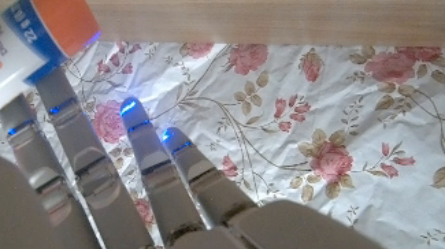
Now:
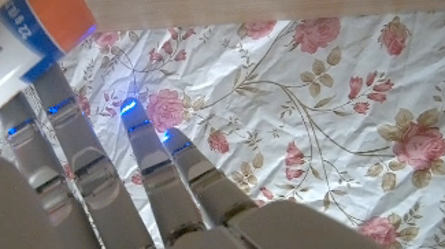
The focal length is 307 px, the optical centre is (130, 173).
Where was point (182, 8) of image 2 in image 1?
[128, 24]
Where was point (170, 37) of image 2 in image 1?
[118, 50]
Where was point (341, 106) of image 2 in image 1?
[268, 124]
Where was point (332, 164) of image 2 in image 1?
[260, 177]
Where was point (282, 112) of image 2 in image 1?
[218, 127]
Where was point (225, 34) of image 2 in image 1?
[168, 52]
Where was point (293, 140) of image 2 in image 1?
[228, 153]
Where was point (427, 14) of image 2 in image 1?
[336, 48]
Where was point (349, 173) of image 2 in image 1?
[275, 184]
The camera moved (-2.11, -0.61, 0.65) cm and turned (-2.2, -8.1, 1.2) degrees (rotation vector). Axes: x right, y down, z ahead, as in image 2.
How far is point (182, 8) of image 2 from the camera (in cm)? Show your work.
Same point in image 1: (128, 24)
Lens distortion: small, but non-square pixels can throw off triangulation
Depth by eye ≈ 46.3 cm
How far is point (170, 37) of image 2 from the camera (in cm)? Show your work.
Same point in image 1: (118, 50)
Lens distortion: small, but non-square pixels can throw off triangulation
Depth by eye ≈ 57.4 cm
